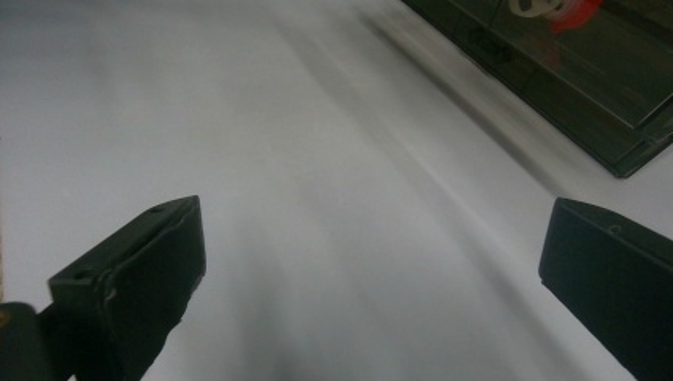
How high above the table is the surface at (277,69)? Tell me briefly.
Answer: The surface at (277,69) is 0.0 centimeters above the table.
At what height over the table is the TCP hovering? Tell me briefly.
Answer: The fingertips are 5.0 centimeters off the table.
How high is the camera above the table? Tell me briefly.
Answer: The camera is 14.5 centimeters above the table.
